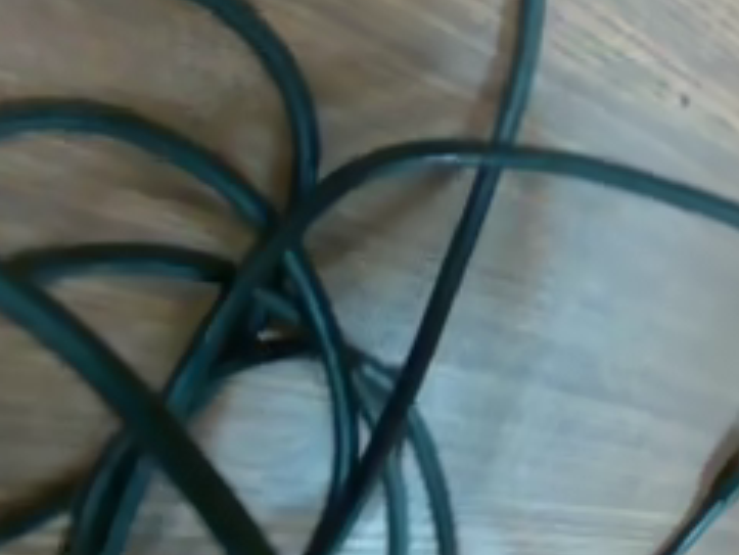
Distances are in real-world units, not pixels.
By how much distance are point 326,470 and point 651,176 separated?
0.382 ft

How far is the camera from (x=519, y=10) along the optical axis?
224mm

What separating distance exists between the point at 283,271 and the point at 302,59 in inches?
1.69

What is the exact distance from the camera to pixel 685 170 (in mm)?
272

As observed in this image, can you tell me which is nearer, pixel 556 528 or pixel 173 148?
pixel 173 148

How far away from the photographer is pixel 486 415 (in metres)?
0.268

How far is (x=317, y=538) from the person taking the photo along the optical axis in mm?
222

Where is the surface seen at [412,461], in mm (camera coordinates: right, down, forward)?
(12, 49, 260)

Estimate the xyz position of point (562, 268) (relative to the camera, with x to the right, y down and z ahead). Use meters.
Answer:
(0.052, -0.002, 0.262)

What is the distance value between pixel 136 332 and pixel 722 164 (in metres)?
0.171

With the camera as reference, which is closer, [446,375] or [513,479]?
[446,375]

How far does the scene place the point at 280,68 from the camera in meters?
0.197

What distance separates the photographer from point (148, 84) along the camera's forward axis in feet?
0.622

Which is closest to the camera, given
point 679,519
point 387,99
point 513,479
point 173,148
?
point 173,148

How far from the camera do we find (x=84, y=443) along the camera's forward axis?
0.690ft

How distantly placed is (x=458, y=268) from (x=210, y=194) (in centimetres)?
6.4

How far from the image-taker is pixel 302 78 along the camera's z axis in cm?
20.0
